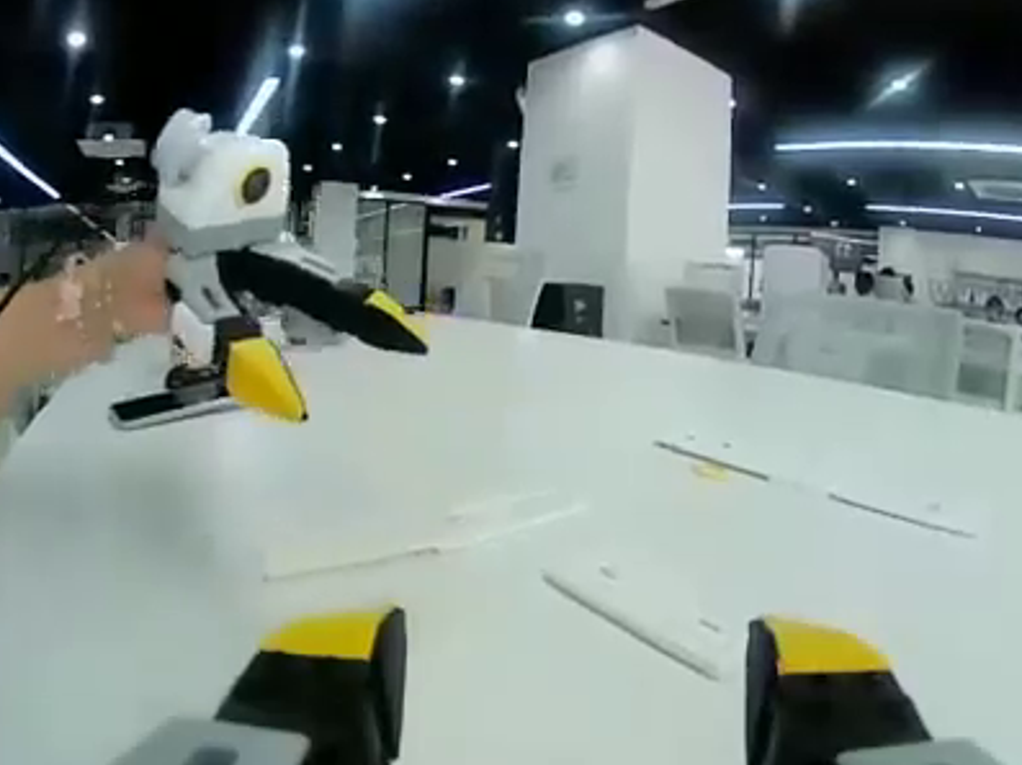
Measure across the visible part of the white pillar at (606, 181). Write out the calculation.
Actual size ~ 139.3 cm
Opposite edges: (520, 178), (726, 186)
Size in pixels = sqrt((726 - 520)**2 + (186 - 178)**2) = 206 px
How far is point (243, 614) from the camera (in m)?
0.176
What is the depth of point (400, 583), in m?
0.219
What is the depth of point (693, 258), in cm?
333.9
